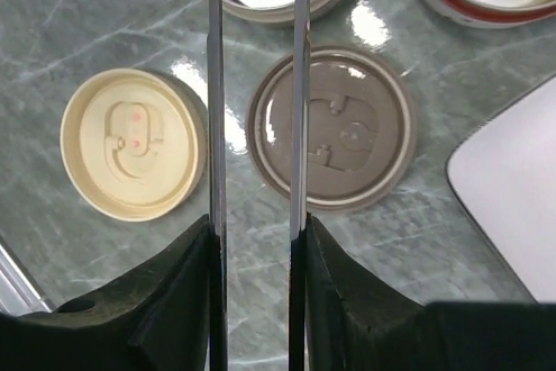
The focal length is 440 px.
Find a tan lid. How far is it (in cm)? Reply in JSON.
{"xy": [133, 134], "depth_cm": 34.8}
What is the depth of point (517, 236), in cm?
28.5
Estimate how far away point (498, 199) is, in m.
0.284
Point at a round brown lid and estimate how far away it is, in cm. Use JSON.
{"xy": [362, 116], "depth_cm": 30.7}
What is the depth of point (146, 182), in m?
0.349
